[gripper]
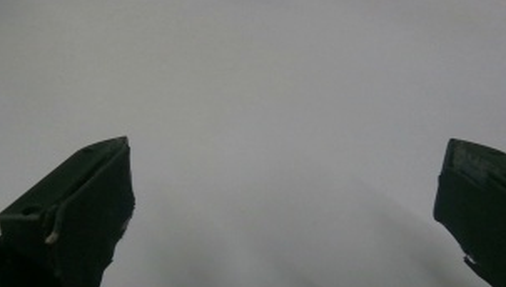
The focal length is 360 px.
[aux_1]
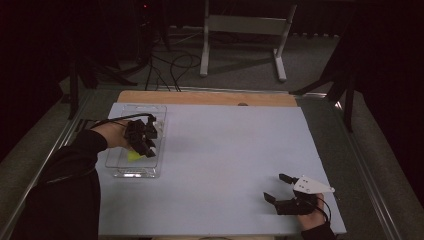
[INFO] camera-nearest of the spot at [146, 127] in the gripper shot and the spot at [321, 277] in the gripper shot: the spot at [321, 277] in the gripper shot
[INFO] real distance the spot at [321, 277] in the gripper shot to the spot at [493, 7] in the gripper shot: 25.5 centimeters
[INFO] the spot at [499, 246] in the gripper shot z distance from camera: 7.5 centimeters
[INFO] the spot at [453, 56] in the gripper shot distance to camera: 23.1 centimeters
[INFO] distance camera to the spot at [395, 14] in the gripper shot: 27.1 centimeters
